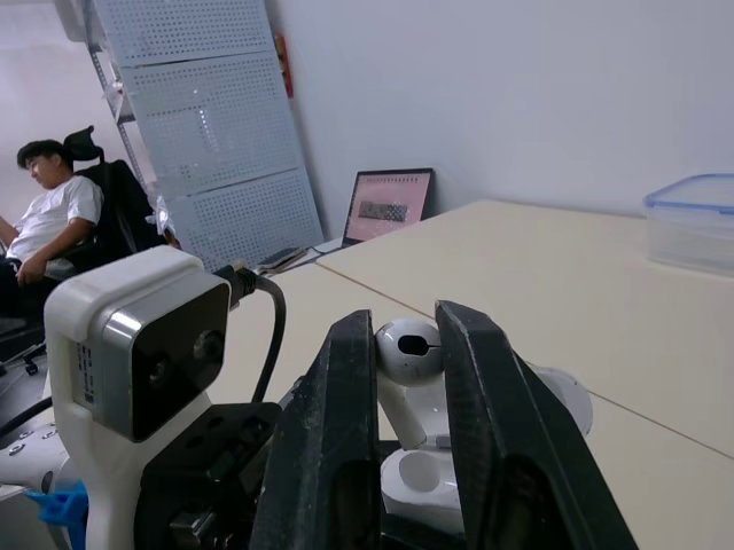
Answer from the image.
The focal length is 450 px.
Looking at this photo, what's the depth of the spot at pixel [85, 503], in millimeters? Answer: around 148 millimeters
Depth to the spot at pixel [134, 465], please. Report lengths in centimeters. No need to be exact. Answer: around 13 centimeters
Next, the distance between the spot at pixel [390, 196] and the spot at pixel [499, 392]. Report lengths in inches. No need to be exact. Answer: around 41 inches
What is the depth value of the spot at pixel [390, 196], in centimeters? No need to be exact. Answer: around 108 centimeters
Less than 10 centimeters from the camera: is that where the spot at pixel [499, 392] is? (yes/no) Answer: yes
